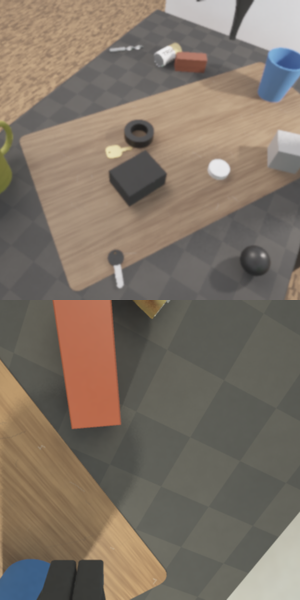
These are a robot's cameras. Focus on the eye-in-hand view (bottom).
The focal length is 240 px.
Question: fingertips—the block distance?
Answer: About 9.2 cm from the block.

